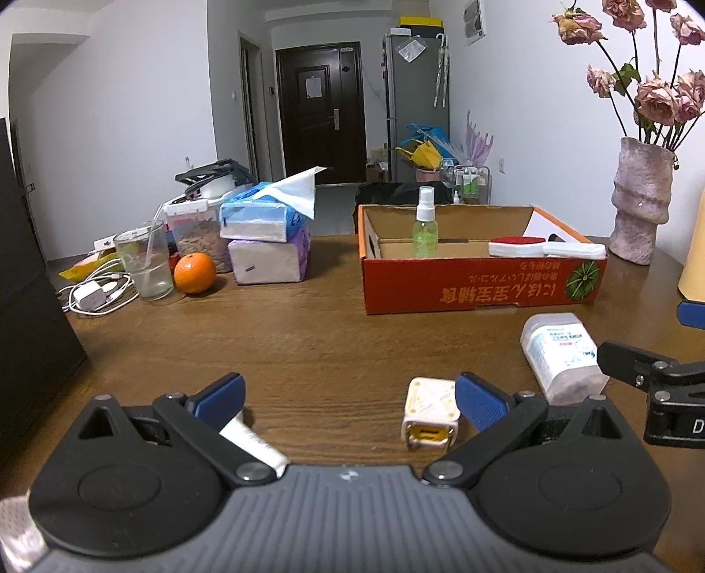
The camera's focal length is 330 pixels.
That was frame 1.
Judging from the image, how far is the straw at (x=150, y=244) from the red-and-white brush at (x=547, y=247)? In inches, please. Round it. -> 22 inches
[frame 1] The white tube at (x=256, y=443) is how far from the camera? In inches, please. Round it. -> 8 inches
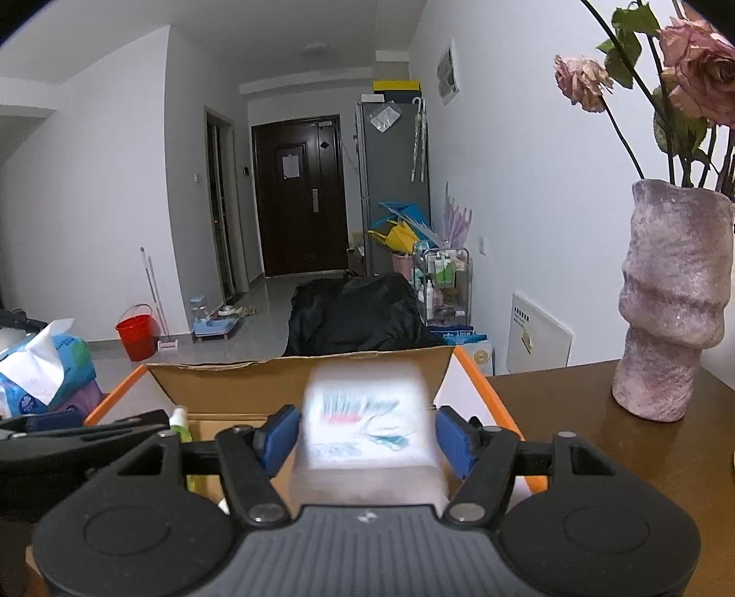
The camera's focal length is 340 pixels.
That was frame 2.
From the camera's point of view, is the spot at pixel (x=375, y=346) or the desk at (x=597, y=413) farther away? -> the spot at pixel (x=375, y=346)
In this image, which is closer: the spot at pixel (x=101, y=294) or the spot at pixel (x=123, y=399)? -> the spot at pixel (x=123, y=399)
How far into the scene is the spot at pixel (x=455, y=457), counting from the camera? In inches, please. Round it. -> 4 inches
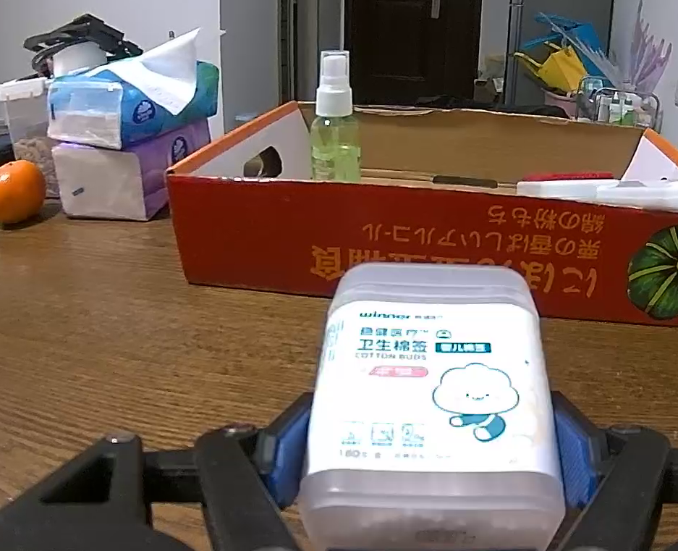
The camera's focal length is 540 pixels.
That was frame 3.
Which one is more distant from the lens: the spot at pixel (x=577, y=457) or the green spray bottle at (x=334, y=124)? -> the green spray bottle at (x=334, y=124)
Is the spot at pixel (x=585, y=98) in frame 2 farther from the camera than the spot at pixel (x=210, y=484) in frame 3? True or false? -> true
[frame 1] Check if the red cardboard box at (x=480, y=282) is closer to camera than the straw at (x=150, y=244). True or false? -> true
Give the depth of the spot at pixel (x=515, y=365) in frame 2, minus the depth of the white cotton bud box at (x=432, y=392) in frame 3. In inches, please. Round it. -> 45 inches
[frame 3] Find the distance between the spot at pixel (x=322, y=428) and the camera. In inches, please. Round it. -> 4 inches
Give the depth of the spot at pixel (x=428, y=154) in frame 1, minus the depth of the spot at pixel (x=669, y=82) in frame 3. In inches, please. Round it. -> 36 inches
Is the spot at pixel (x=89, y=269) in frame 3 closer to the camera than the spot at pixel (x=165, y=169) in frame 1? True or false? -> true
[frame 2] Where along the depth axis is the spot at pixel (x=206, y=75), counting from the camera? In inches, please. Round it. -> 94 inches
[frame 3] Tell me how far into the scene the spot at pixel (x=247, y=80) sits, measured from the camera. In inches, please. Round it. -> 116 inches
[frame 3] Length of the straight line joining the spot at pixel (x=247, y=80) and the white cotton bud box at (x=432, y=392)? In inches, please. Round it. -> 122 inches
